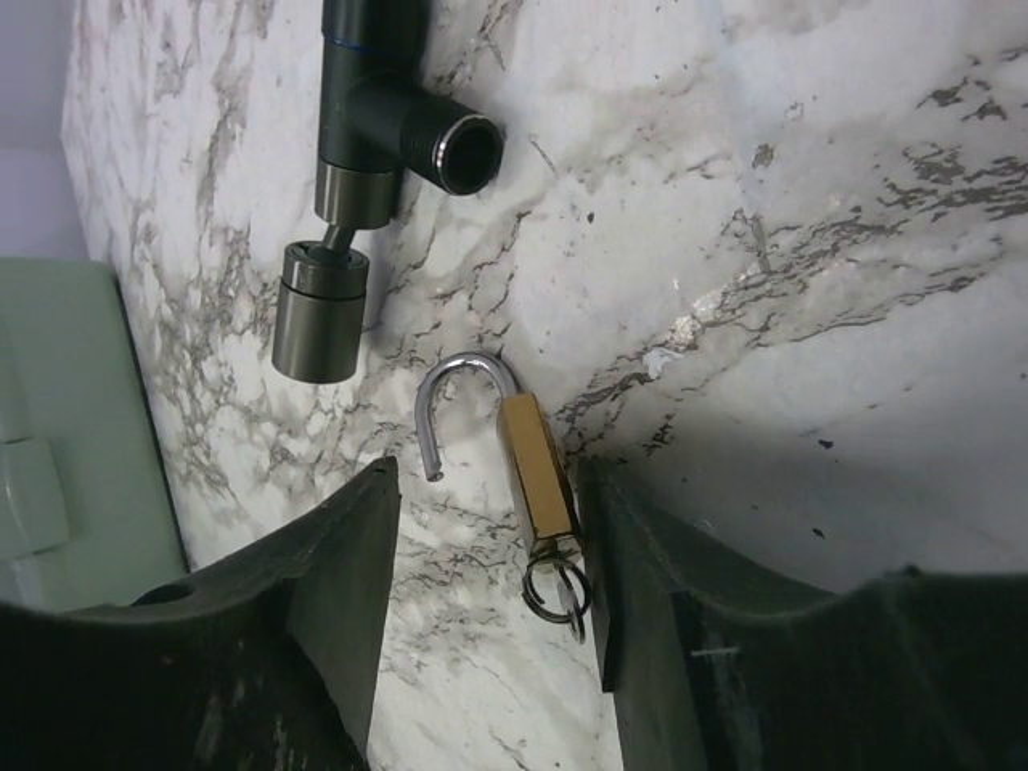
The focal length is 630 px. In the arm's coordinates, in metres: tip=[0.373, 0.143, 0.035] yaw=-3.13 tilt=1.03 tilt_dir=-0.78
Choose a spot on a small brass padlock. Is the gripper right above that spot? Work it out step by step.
Small brass padlock: pixel (540, 489)
Spot straight below the gripper: (560, 453)
Offset right in the picture ≈ 0.017 m (as if seen from straight overhead; perspective puts the point's pixel left of the landing spot)
Offset up in the picture ≈ 0.000 m
Picture right, in the arm's axes = (cos(yaw), sin(yaw)) = (cos(-3.13), sin(-3.13)) = (-1.000, -0.012)
Picture up, in the arm's axes = (-sin(yaw), cos(yaw)) = (0.012, -1.000)
Move = offset right · picture right + offset up · picture up = 0.017 · (-1.000, -0.012) + 0.000 · (0.012, -1.000) = (-0.017, 0.000) m
New position = tip + move = (0.373, 0.143) + (-0.017, 0.000) = (0.356, 0.143) m
Length of the move = √((-0.017)² + 0.000²) = 0.017 m
Lined up (within 0.02 m)? 0.017 < 0.02, so yes
